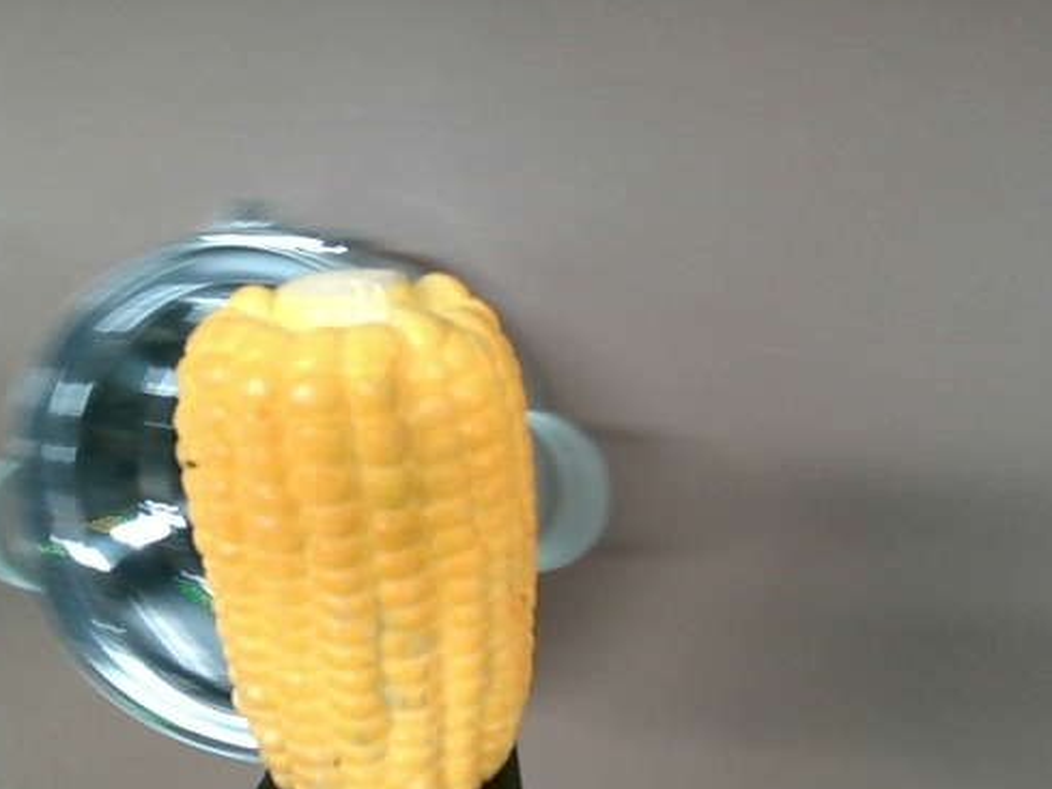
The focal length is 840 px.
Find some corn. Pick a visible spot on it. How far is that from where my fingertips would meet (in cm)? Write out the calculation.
Where the fingertips would meet: at (404, 770), depth ≈ 16.4 cm
Corn: at (356, 441), depth ≈ 10.3 cm
Ahead = object depth - fingertip depth = 10.3 - 16.4 = -6.1 cm
Right of the fingertips ≈ -0.2 cm
Down from the fingertips ≈ -6.3 cm
Straight-line distance = sqrt(ahead^2 + right^2 + down^2) = sqrt((-6.1)^2 + (-0.2)^2 + (-6.3)^2) = 8.8 cm
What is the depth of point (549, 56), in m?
0.44
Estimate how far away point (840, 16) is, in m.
0.40
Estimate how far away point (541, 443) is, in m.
0.39
